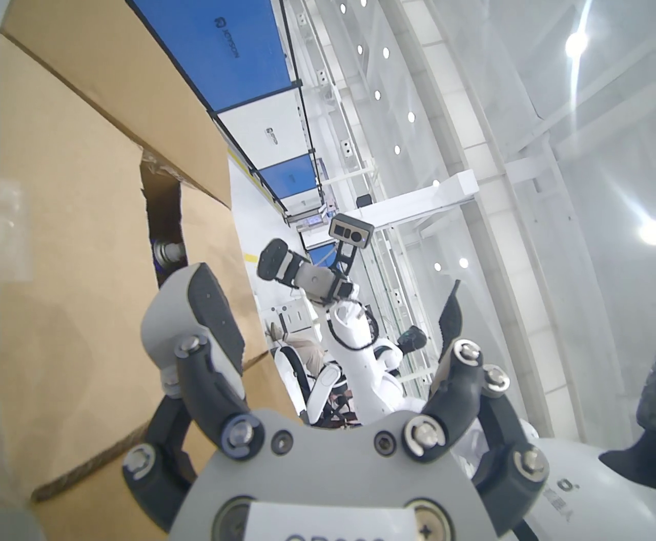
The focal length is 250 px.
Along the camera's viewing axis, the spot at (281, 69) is 2.30 m out.
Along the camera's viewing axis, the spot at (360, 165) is 6.61 m out.
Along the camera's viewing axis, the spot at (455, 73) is 4.48 m out.
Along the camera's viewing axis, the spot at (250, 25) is 1.83 m out.
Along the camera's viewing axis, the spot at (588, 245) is 3.72 m out.
